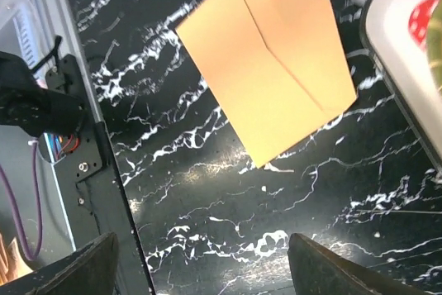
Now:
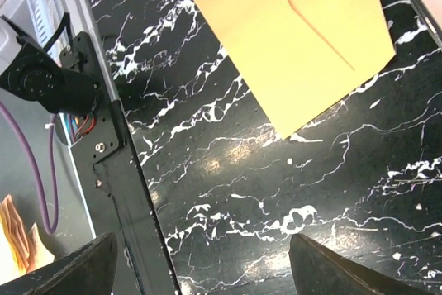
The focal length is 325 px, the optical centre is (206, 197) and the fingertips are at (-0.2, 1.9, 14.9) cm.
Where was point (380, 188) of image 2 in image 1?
[344, 217]
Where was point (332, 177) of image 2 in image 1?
[301, 204]
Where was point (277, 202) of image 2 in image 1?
[251, 226]
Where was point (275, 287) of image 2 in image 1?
out of view
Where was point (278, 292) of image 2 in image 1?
out of view
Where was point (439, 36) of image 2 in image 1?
[393, 86]
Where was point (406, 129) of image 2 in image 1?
[366, 164]
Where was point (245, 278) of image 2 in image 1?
out of view
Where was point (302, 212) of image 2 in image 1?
[275, 236]
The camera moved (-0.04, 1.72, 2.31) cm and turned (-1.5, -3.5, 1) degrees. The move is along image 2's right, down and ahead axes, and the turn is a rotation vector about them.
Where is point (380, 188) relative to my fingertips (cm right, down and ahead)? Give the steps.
Match in image 1: (344, 217)
Lens distortion: small
Corrected for the turn = (344, 217) rotated by (1.5, 3.5, -1) degrees = (368, 206)
Parallax in y = 206 - 188 = 18 px
Pixels from centre = 206 - 197 = 9 px
Depth = (focal length * move down - pixels from centre * move ahead) / parallax = (325 * 1.72 - 9 * 2.31) / 18 = (559 - 20.79) / 18 = 538.21 / 18 = 29.9 cm
Right of the camera ≈ 16.2 cm
Down from the camera ≈ -0.8 cm
Offset = (right, down, depth) - fingertips = (16.2, -0.8, 29.9) - (-0.2, 1.9, 14.9) = (16.4, -2.7, 15.0) cm
Would closing now pinch that exact spot? no
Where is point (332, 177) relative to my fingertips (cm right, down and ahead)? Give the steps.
Match in image 1: (301, 204)
Lens distortion: small
Corrected for the turn = (301, 204) rotated by (1.5, 3.5, -1) degrees = (323, 194)
Parallax in y = 194 - 177 = 17 px
Pixels from centre = 194 - 197 = -3 px
Depth = (focal length * move down - pixels from centre * move ahead) / parallax = (325 * 1.72 - (-3) * 2.31) / 17 = (559 - (-6.93)) / 17 = 565.93 / 17 = 33.3 cm
Right of the camera = (x - centre x) * depth / focal length = (332 - 206) * 33.3 / 325 = 12.9 cm
Down from the camera = (y - centre y) * depth / focal length = (177 - 197) * 33.3 / 325 = -2.0 cm
Offset = (right, down, depth) - fingertips = (12.9, -2.0, 33.3) - (-0.2, 1.9, 14.9) = (13.1, -3.9, 18.4) cm
Would closing now pinch that exact spot? no
